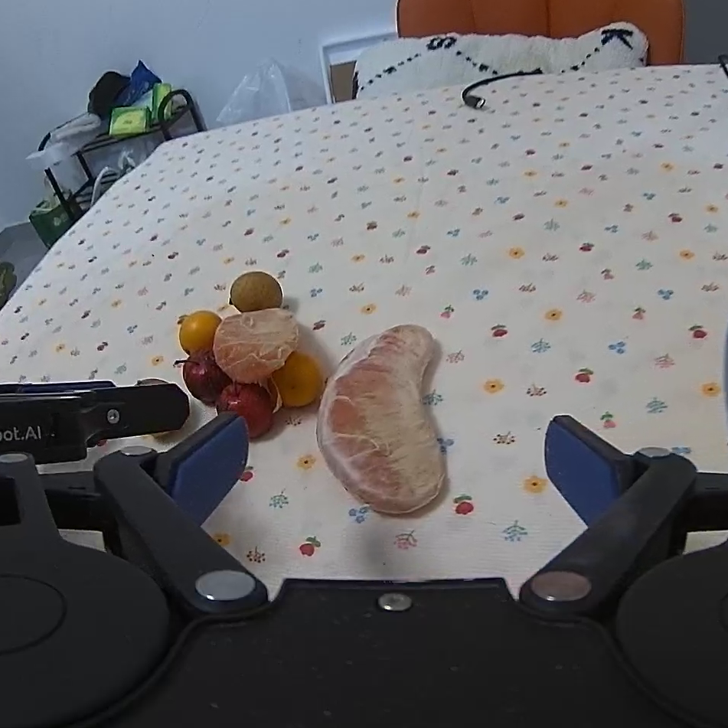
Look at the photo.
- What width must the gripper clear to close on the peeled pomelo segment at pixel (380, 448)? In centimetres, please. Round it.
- ~4 centimeters
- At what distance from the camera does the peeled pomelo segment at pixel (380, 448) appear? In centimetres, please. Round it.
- ~20 centimeters
